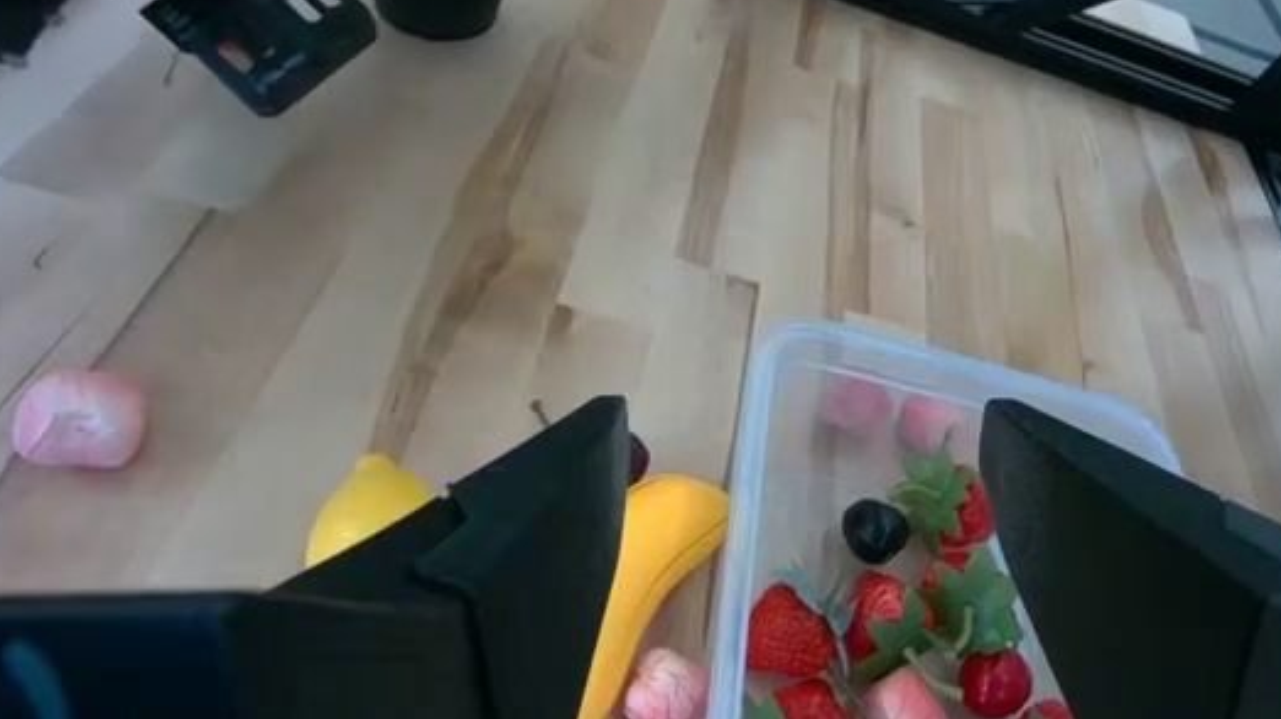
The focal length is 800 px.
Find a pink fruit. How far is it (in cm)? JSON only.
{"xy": [82, 406], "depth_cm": 23.8}
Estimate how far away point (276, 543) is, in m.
0.26
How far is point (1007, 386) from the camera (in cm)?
29.8
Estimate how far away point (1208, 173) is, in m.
0.57
